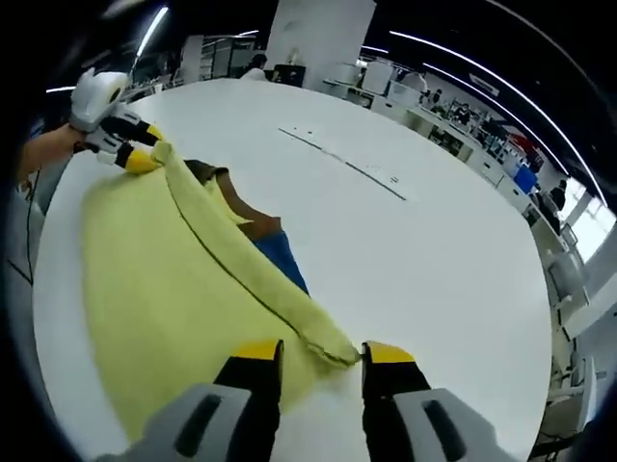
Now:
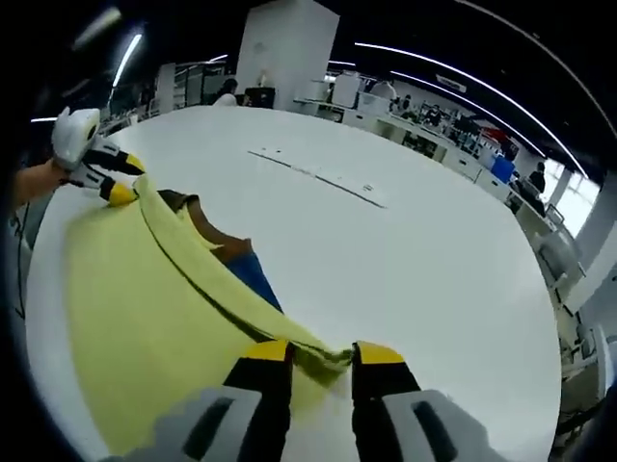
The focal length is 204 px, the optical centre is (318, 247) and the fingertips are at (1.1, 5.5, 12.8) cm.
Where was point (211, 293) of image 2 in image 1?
[236, 270]
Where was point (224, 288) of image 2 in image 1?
[250, 265]
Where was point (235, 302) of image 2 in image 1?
[261, 281]
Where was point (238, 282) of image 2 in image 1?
[265, 260]
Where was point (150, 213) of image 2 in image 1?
[175, 183]
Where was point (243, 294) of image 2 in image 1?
[270, 273]
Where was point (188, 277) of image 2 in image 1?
[212, 252]
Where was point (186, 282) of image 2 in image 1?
[210, 257]
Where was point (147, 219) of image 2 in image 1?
[172, 190]
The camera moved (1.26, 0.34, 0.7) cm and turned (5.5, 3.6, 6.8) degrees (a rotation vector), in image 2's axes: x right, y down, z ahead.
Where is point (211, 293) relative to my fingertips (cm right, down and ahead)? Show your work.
Same point in image 1: (236, 270)
Lens distortion: too large to triangulate
Depth ≈ 13.4 cm
Right of the camera ≈ -7.9 cm
Down from the camera ≈ 3.3 cm
Offset = (right, down, depth) − fingertips = (-7.9, 3.3, 13.4) − (1.1, 5.5, 12.8) = (-9.0, -2.2, 0.6) cm
Would closing now pinch that exact spot? no
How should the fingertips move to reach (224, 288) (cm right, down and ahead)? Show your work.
Same point in image 1: (250, 265)
Lens distortion: too large to triangulate
Depth ≈ 13.8 cm
Right of the camera ≈ -7.0 cm
Down from the camera ≈ 3.0 cm
Offset = (right, down, depth) − fingertips = (-7.0, 3.0, 13.8) − (1.1, 5.5, 12.8) = (-8.1, -2.5, 1.0) cm
Would closing now pinch that exact spot? no
